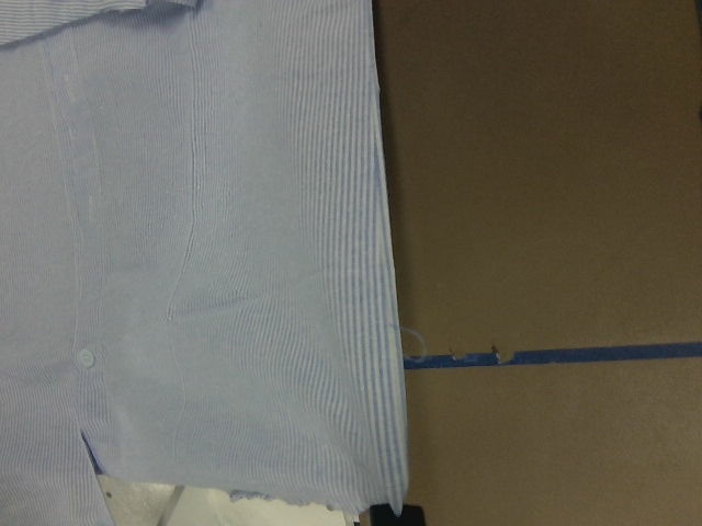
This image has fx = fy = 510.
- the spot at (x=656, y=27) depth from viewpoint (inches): 11
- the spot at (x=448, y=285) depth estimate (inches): 14
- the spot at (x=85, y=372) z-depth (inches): 16
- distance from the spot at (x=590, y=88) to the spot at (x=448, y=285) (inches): 6
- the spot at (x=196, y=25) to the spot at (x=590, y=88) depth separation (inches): 2
